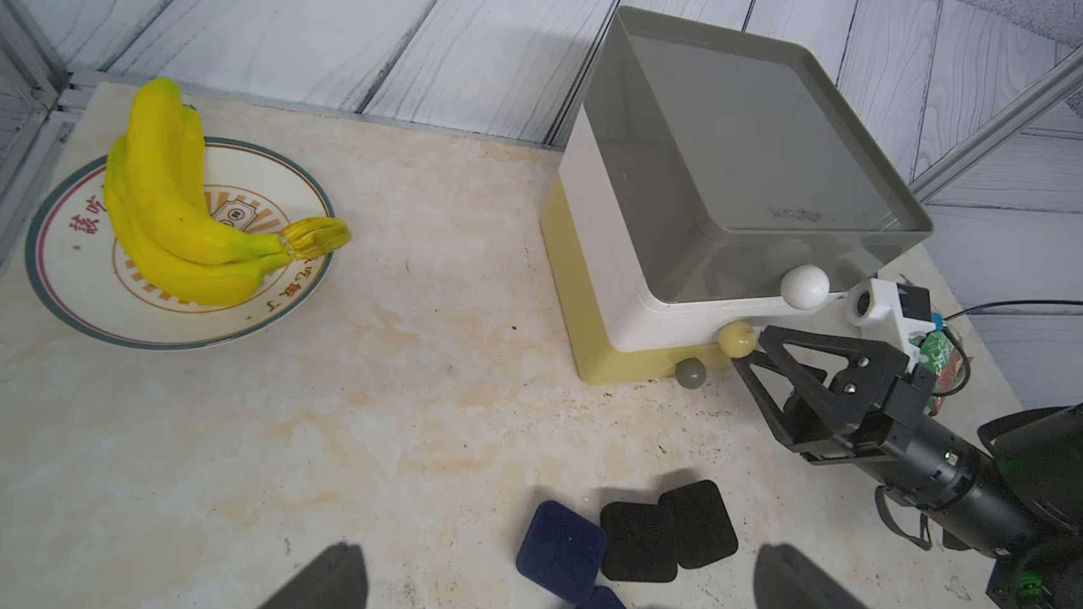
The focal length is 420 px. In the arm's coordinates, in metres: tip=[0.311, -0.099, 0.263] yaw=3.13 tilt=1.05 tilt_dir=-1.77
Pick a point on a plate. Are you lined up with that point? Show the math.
Plate: at (260, 191)
Spot straight below the gripper: (439, 582)
Error right in the image ≈ -0.196 m
Error up in the image ≈ 0.285 m
Image right, in the arm's axes = (cos(yaw), sin(yaw)) = (cos(3.13), sin(3.13)) = (-1.000, 0.012)
Image up, in the arm's axes = (-sin(yaw), cos(yaw)) = (-0.012, -1.000)
Move = error right · image right + error up · image up = -0.196 · (-1.000, 0.012) + 0.285 · (-0.012, -1.000) = (0.193, -0.287) m
Goal = tip + move = (0.311, -0.099) + (0.193, -0.287) = (0.504, -0.386) m
Distance to move = √(0.193² + (-0.287)²) = 0.346 m
Lined up (within 0.02 m)? 0.346 ≥ 0.02, so no
